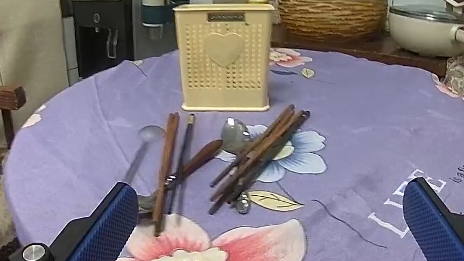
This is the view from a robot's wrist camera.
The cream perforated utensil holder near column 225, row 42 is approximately 0.13 meters in width.
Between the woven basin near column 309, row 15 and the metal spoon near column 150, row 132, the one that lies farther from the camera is the woven basin.
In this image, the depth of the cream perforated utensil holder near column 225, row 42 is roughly 0.46 meters.
